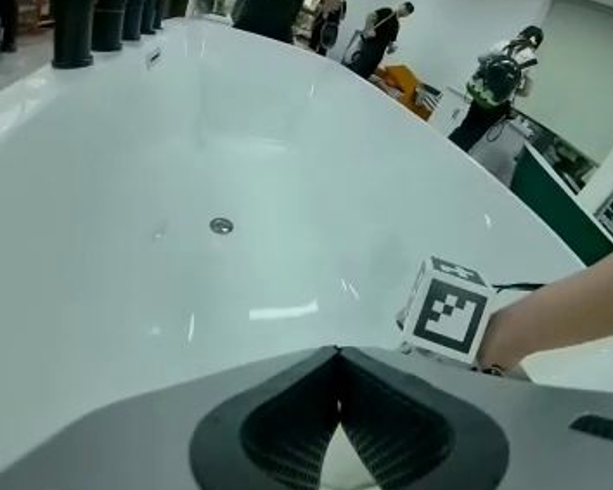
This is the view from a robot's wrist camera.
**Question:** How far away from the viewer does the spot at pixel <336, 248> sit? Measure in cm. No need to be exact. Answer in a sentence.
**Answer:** The distance from the camera to the spot at pixel <336, 248> is 83 cm.

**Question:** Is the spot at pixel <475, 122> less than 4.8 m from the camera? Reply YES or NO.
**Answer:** YES

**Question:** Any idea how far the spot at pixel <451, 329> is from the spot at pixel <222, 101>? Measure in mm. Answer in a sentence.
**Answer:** Measured point to point, the spot at pixel <451, 329> and the spot at pixel <222, 101> are 1185 mm apart.

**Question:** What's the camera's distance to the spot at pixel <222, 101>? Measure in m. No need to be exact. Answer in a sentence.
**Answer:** The distance from the camera to the spot at pixel <222, 101> is 1.03 m.

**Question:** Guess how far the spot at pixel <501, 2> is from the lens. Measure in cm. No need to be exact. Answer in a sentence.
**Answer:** From the lens, the spot at pixel <501, 2> is about 215 cm away.

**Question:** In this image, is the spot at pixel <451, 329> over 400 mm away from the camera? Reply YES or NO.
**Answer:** NO

